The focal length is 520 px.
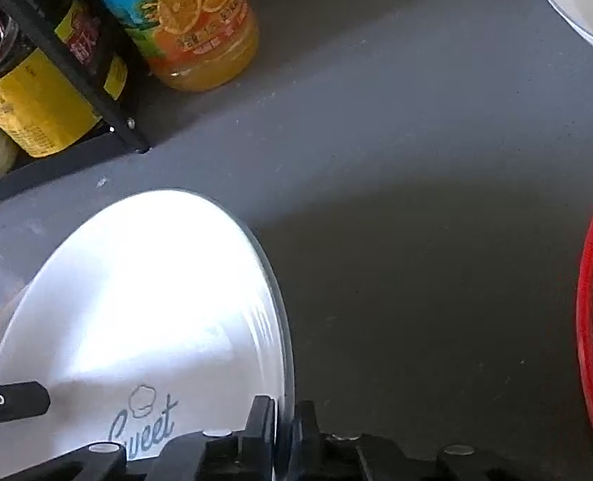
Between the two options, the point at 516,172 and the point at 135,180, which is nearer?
the point at 516,172

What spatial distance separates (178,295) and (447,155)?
163mm

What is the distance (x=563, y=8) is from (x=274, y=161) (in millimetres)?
201

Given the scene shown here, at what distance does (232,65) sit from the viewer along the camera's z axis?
0.345m

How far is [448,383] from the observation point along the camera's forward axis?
21.3 cm

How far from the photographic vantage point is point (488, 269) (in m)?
0.232

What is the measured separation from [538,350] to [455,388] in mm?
41

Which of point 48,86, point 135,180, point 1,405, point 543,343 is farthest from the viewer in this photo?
point 135,180

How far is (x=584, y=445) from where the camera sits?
180 mm

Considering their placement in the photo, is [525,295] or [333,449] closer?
[333,449]

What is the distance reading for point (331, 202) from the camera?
0.279 meters

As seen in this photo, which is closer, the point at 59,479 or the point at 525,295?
the point at 59,479

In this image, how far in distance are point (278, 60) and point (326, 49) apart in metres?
0.035

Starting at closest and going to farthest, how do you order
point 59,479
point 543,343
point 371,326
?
point 59,479 < point 543,343 < point 371,326

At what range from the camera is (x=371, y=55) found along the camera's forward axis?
1.067ft

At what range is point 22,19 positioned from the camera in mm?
244

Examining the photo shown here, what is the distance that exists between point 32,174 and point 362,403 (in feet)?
0.990

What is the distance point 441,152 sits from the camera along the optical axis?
27.2 cm

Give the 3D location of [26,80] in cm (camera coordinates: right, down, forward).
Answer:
(-17.1, -10.6, 29.0)

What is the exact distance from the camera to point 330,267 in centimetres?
26.0

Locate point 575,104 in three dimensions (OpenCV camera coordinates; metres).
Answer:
(0.158, -0.080, 0.259)

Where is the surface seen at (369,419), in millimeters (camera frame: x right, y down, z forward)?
(32, 78, 217)

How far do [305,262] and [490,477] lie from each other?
0.195m
